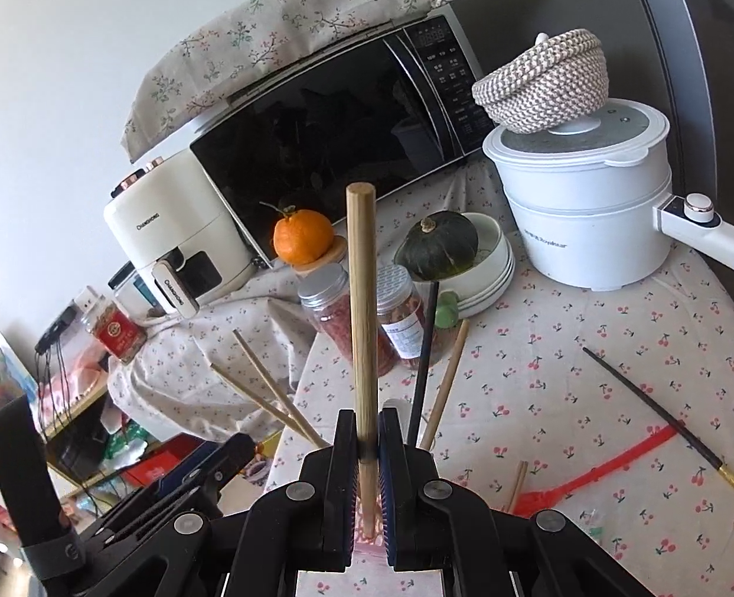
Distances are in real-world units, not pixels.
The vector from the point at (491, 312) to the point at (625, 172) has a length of 24.0 cm.
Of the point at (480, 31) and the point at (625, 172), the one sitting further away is the point at (480, 31).
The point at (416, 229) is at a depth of 46.9 cm.
